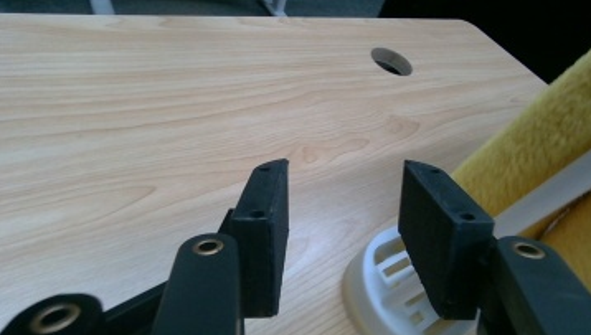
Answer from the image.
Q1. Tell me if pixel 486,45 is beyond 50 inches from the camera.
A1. No.

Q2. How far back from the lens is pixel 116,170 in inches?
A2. About 8.0 inches.

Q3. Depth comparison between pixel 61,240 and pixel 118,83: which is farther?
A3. Pixel 118,83.

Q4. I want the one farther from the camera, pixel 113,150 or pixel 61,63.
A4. Pixel 61,63.

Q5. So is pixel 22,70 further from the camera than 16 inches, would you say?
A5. No.

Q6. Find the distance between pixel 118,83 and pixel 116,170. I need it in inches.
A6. About 3.0 inches.

